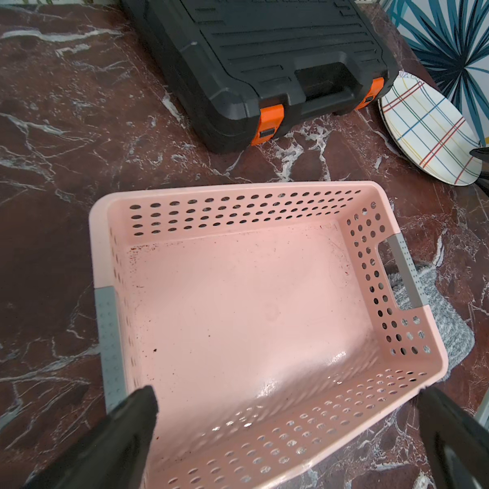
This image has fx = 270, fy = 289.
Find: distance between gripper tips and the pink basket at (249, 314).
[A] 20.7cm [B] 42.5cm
A
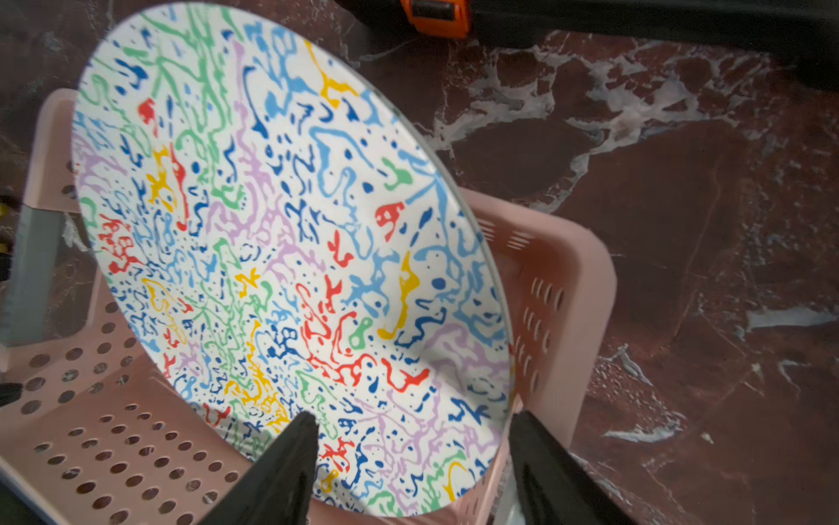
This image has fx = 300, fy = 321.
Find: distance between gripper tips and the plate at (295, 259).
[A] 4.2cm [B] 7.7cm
B
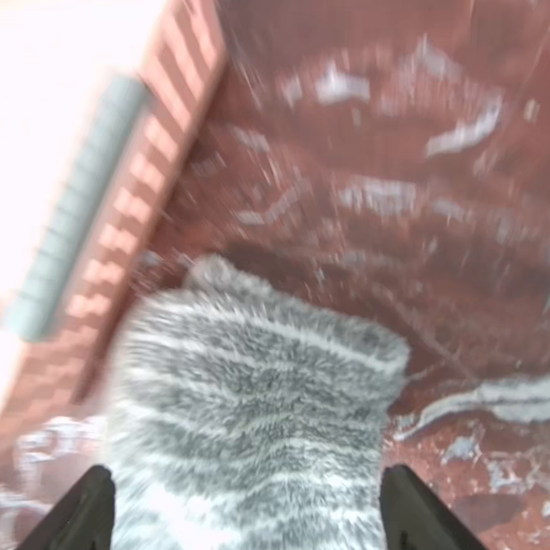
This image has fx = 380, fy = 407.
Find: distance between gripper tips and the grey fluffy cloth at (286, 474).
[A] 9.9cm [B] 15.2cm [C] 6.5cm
C
